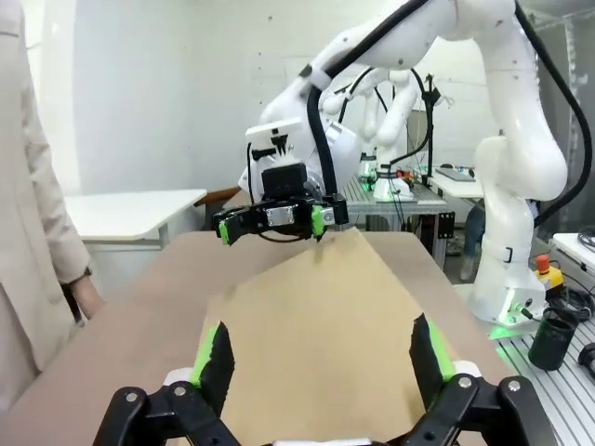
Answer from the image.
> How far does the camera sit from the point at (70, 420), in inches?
10.2 in
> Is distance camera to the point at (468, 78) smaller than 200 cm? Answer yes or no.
no
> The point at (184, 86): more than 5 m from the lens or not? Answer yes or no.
no
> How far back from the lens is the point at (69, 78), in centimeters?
128.9 cm
